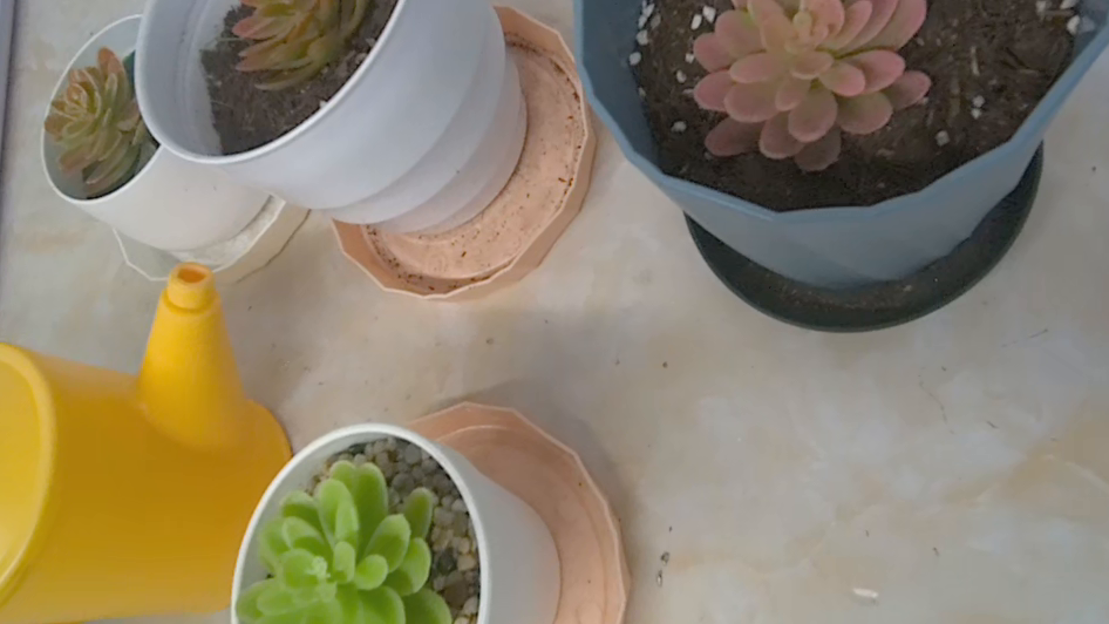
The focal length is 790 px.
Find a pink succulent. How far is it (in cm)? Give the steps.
Location: (810, 75)
Edge pixels: (698, 61), (897, 51)
Span in the image = √((897 − 698)² + (61 − 51)²) = 199 px
True span ≈ 5.6 cm
Distance = focal length × true span / span in the image = 790 × 5.6 / 199 = 22.2 cm
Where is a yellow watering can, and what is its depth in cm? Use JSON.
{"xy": [68, 486], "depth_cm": 25.5}
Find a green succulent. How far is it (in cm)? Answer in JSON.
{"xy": [341, 603], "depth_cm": 21.3}
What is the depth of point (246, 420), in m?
0.328
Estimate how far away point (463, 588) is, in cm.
23.4
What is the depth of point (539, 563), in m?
0.279
